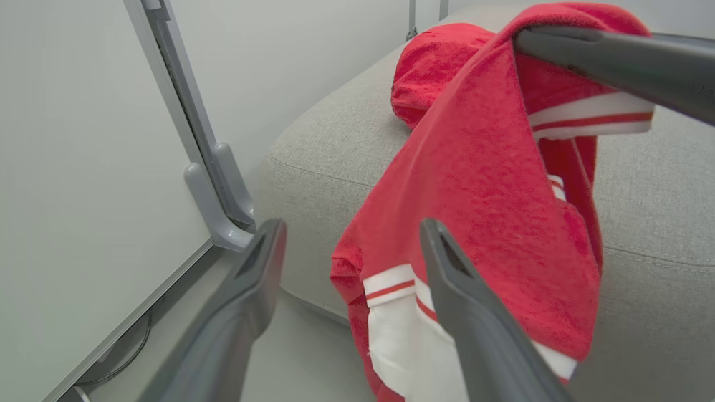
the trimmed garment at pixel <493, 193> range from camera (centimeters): 13.4
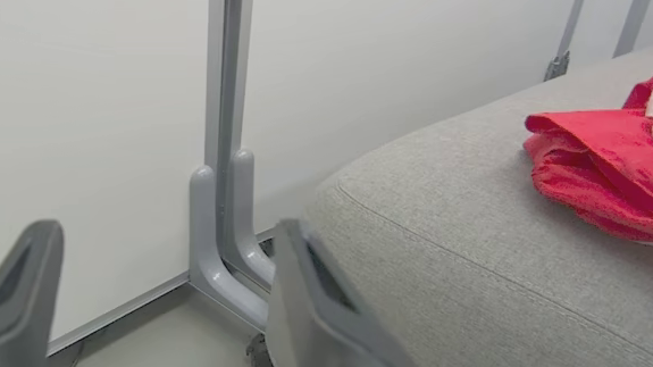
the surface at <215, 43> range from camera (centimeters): 65.7
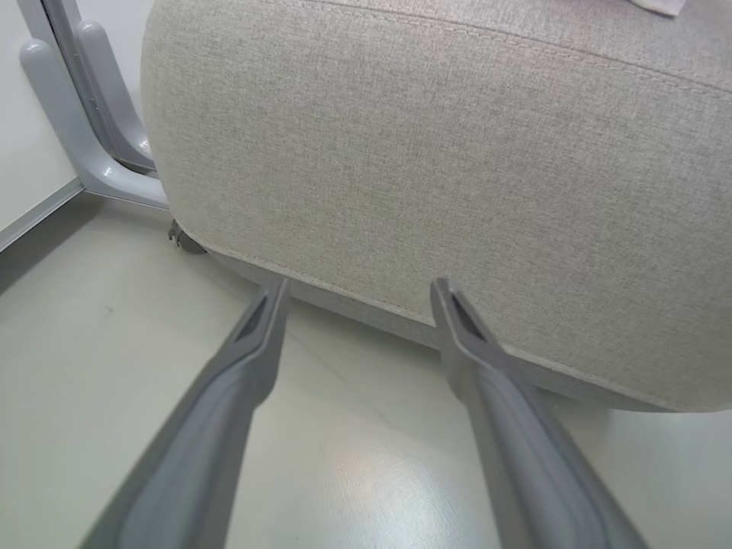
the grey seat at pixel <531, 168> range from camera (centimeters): 20.4
